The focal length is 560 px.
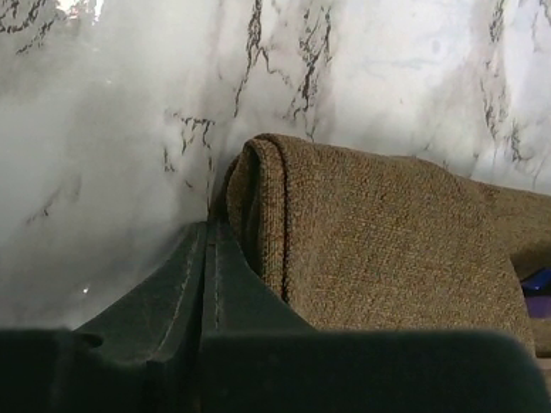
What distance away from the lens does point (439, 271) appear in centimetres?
17.2

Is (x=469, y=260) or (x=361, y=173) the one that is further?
(x=469, y=260)

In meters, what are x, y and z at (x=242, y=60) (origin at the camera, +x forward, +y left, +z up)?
(0.145, 0.009, 0.039)

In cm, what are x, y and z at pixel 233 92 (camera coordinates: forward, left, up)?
(14.6, 1.1, 3.0)

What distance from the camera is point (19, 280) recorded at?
130 mm

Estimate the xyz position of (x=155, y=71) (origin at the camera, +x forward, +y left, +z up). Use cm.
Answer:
(13.3, 2.9, 3.3)

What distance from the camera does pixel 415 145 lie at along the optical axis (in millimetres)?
190

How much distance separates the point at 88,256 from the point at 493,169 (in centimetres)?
15.3

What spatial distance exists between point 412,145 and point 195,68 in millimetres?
84

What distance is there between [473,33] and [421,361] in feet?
0.585

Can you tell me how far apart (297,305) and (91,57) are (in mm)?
78

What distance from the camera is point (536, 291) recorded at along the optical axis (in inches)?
8.34

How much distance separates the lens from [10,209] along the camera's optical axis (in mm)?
124

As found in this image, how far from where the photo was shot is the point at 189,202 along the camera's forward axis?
0.490ft

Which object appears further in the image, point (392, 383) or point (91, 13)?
point (91, 13)

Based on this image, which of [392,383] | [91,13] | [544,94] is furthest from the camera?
[544,94]

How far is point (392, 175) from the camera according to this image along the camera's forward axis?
163mm

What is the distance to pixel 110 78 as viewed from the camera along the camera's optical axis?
0.127 m

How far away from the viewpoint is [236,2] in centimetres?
13.9

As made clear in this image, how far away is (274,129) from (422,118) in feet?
0.190

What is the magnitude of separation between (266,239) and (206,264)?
0.090ft

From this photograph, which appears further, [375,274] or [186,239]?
[375,274]

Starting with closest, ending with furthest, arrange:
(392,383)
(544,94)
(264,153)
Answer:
(392,383)
(264,153)
(544,94)
